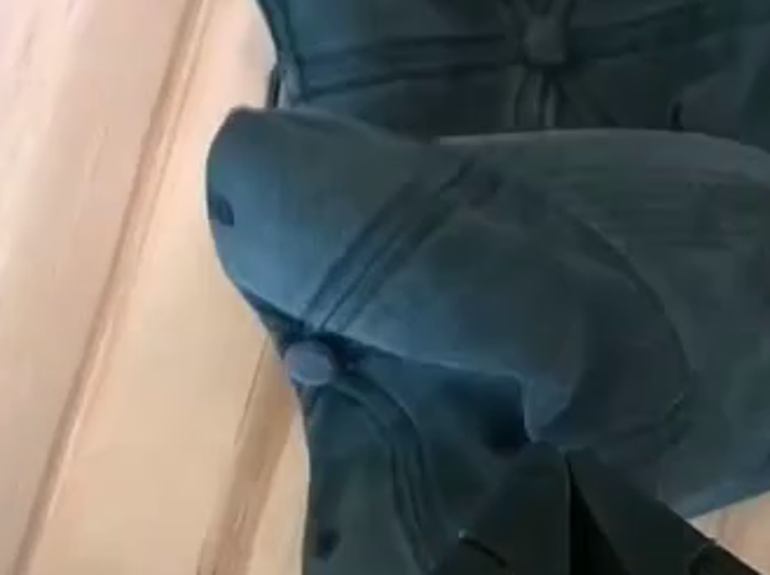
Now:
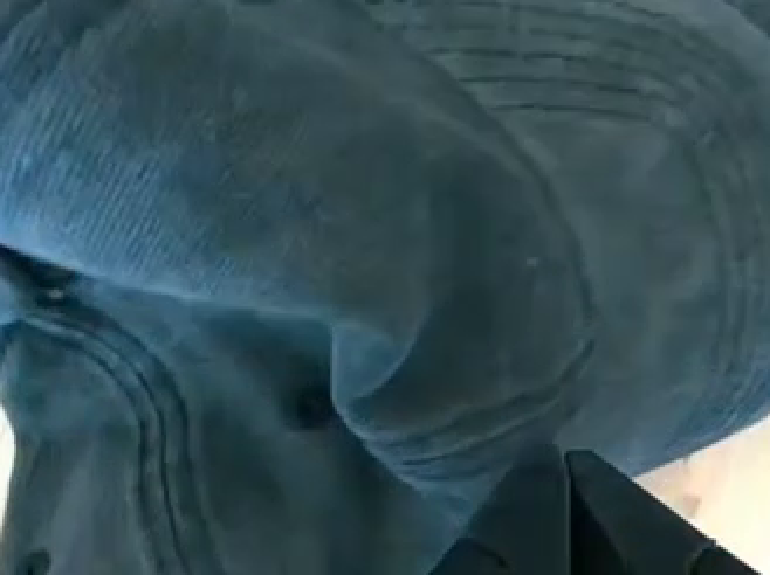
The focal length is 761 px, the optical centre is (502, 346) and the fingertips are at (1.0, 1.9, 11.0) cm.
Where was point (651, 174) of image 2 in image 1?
[730, 284]
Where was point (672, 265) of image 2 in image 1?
[747, 346]
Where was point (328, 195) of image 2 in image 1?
[520, 311]
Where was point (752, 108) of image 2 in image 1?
out of view
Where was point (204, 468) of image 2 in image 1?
[436, 479]
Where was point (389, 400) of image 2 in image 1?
[561, 427]
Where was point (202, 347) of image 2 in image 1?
[434, 402]
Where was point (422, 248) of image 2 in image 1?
[578, 339]
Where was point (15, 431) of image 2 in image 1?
[311, 458]
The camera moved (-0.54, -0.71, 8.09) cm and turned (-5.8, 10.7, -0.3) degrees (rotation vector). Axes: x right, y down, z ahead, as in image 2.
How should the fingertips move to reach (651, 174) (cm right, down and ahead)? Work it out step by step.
Match in image 1: (730, 284)
Lens distortion: small
Without the rotation = (730, 284) rotated by (5.8, -10.7, 0.3) degrees = (584, 210)
Shift in x = 584 − 651 = -67 px
Pixels from centre = 584 − 502 = 82 px
Depth = (focal length × move right − pixels from centre × move ahead) ÷ shift = (761 × (-0.54) − 82 × 8.09) ÷ (-67) = (-410.94 − 663.38) ÷ (-67) = -1074.32 ÷ (-67) = 16.0 cm
Right of the camera = (x − centre x) × depth ÷ focal length = (651 − 502) × 16.0 ÷ 761 = 3.1 cm
Down from the camera = (y − centre y) × depth ÷ focal length = (174 − 346) × 16.0 ÷ 761 = -3.6 cm
Offset = (right, down, depth) − fingertips = (3.1, -3.6, 16.0) − (1.0, 1.9, 11.0) = (2.1, -5.5, 5.0) cm
Between the fingers? no
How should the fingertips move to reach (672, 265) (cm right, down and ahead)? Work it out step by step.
Match in image 1: (747, 346)
Lens distortion: small
Without the rotation = (747, 346) rotated by (5.8, -10.7, 0.3) degrees = (598, 271)
Shift in x = 598 − 672 = -74 px
Pixels from centre = 598 − 502 = 96 px
Depth = (focal length × move right − pixels from centre × move ahead) ÷ shift = (761 × (-0.54) − 96 × 8.09) ÷ (-74) = (-410.94 − 776.64) ÷ (-74) = -1187.58 ÷ (-74) = 16.0 cm
Right of the camera = (x − centre x) × depth ÷ focal length = (672 − 502) × 16.0 ÷ 761 = 3.6 cm
Down from the camera = (y − centre y) × depth ÷ focal length = (265 − 346) × 16.0 ÷ 761 = -1.7 cm
Offset = (right, down, depth) − fingertips = (3.6, -1.7, 16.0) − (1.0, 1.9, 11.0) = (2.6, -3.6, 5.0) cm
Between the fingers? no
